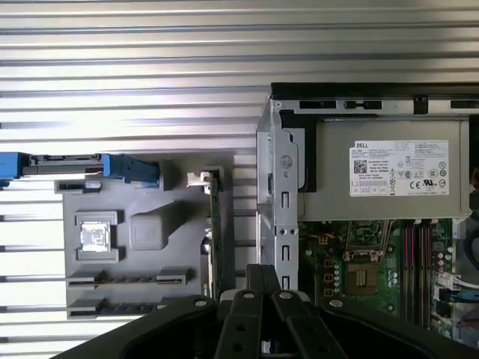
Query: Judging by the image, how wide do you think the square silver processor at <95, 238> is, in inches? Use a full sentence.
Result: In reality, the square silver processor at <95, 238> is 1.4 in wide.
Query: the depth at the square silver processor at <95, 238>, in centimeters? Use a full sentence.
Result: In camera coordinates, the square silver processor at <95, 238> has a depth of 36.1 cm.
